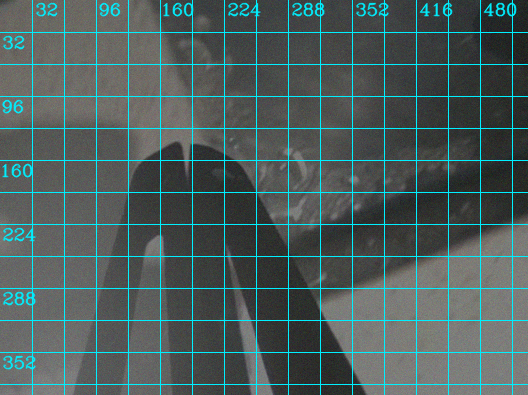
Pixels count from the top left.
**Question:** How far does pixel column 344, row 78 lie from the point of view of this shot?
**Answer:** Approximately 525 mm.

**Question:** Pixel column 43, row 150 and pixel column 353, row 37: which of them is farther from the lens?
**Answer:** Pixel column 353, row 37.

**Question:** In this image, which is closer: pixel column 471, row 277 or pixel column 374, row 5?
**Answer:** Pixel column 471, row 277.

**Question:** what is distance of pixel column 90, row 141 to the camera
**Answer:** Approximately 315 mm.

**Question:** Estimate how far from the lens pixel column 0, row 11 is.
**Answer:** Approximately 316 mm.

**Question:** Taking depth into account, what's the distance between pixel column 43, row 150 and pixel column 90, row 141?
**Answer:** Approximately 20 mm.

